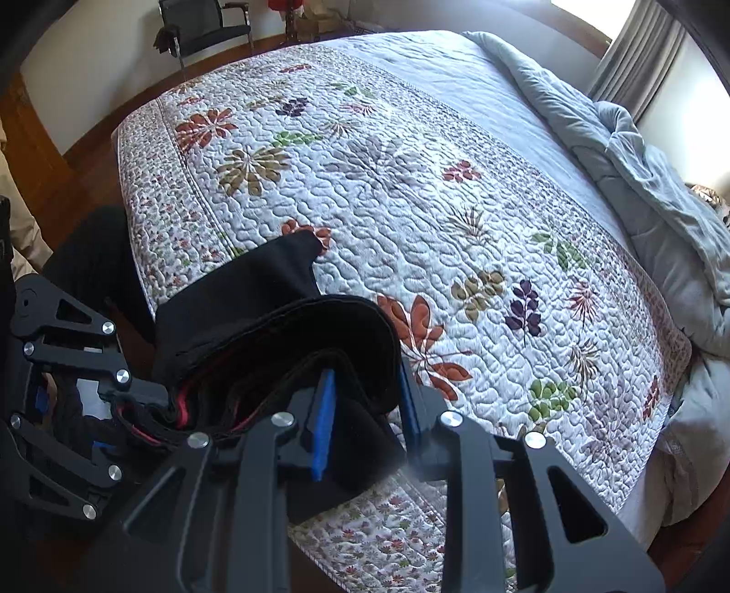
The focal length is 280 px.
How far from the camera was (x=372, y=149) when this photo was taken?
0.450 metres

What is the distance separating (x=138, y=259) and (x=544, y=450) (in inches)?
20.38

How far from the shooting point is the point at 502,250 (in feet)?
1.272

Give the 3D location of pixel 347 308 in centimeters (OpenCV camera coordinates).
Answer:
(-0.7, 0.4, 10.6)

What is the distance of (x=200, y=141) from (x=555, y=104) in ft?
3.401

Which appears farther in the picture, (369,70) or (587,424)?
(369,70)

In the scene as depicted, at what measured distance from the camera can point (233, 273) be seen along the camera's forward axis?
1.079 ft

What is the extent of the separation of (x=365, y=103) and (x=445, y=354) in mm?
567

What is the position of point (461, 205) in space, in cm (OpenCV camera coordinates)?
(15.3, -15.2, 41.7)

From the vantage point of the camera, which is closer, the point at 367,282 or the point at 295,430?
the point at 295,430

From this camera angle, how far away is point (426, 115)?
549mm

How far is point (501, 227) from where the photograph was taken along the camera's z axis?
1.341 feet

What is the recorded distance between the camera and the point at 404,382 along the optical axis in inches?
3.85

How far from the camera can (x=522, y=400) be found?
29.5 cm

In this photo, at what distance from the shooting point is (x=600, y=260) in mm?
405

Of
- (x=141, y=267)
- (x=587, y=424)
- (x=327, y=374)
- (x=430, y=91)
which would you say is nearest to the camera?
(x=327, y=374)

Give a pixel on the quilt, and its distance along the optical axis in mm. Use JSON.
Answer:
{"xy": [411, 192], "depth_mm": 413}

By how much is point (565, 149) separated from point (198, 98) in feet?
3.464
